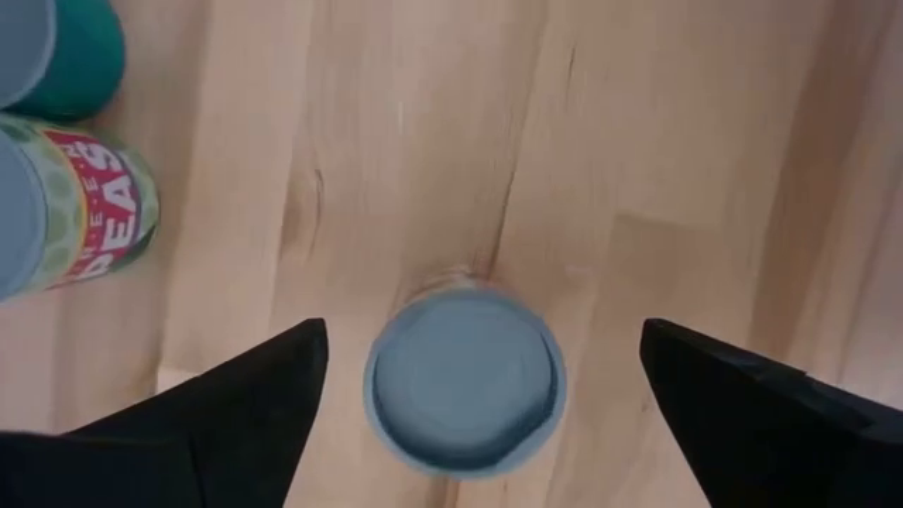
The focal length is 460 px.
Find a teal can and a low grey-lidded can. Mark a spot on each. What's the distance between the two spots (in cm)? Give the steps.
Teal can: at (61, 34), depth ≈ 15.6 cm
Low grey-lidded can: at (466, 383), depth ≈ 14.5 cm
Difference in the image plane ≈ 18.1 cm
Depth difference = 15.6 - 14.5 = 1.1 cm
Distance = √(difference in the image plane² + depth difference²) = √(18.1² + 1.1²) = 18.1 cm
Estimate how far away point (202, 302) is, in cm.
19.7
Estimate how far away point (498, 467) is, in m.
0.14
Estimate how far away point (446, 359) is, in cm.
14.3
